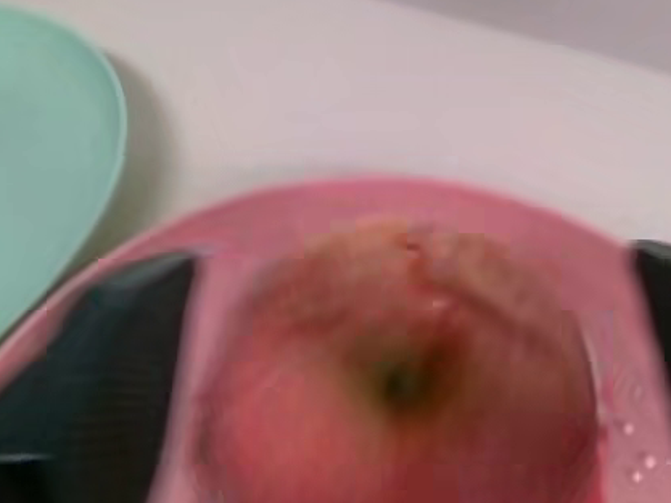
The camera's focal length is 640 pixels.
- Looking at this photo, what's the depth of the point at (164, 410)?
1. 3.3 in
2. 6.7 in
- 1
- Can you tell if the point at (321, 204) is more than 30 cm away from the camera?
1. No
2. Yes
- 1
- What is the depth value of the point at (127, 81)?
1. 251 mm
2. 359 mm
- 1
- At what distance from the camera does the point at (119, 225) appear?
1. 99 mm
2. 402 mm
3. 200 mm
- 3
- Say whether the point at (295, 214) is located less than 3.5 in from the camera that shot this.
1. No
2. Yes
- 1
